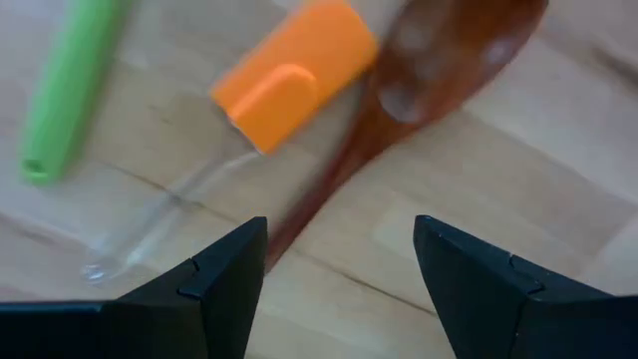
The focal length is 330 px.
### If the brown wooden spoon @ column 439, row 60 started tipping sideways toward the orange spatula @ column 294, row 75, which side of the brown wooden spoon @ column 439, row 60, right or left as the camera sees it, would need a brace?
left

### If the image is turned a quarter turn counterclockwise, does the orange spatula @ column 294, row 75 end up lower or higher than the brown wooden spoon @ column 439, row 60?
lower

